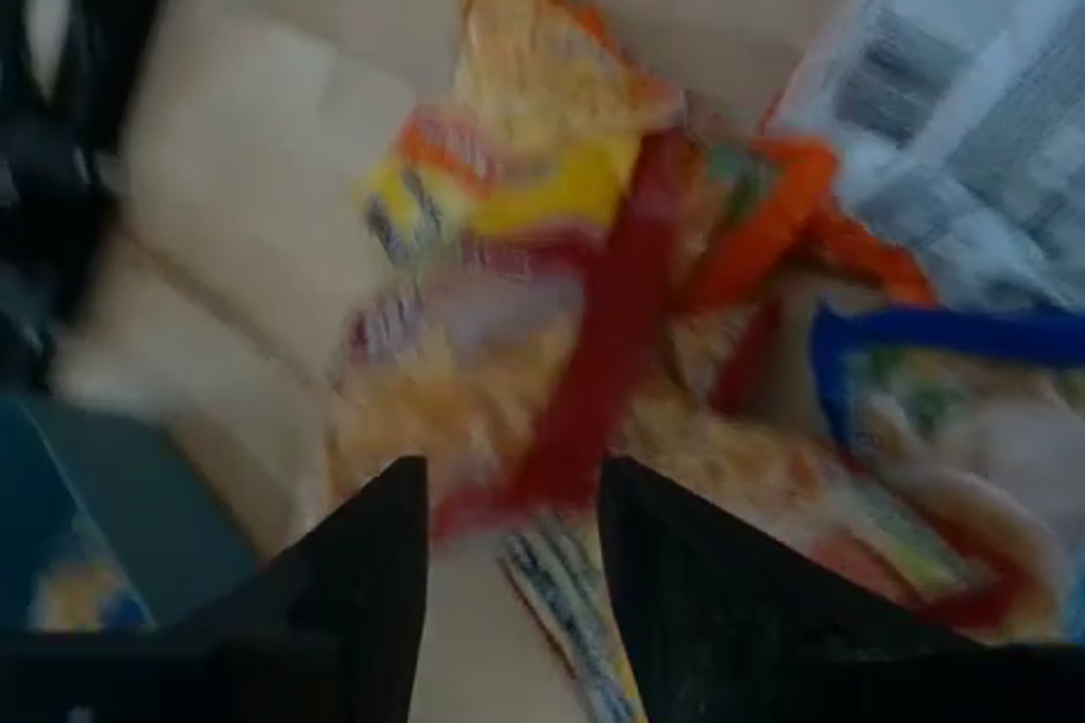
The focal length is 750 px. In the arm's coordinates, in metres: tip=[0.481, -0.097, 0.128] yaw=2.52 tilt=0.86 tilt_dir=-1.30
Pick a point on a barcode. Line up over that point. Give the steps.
Barcode: pixel (901, 77)
Where the gripper would land: (717, 486)
Error right in the image ≈ 0.037 m
Error up in the image ≈ 0.091 m
Image right, in the arm's axes = (cos(yaw), sin(yaw)) = (cos(2.52), sin(2.52)) = (-0.813, 0.582)
Image up, in the arm's axes = (-sin(yaw), cos(yaw)) = (-0.582, -0.813)
Move = error right × image right + error up × image up = 0.037 × (-0.813, 0.582) + 0.091 × (-0.582, -0.813) = (-0.083, -0.052) m
New position = tip + move = (0.481, -0.097) + (-0.083, -0.052) = (0.398, -0.149) m
Distance to move = √((-0.083)² + (-0.052)²) = 0.098 m
Lined up before moving (within 0.02 m)? 0.098 ≥ 0.02, so no
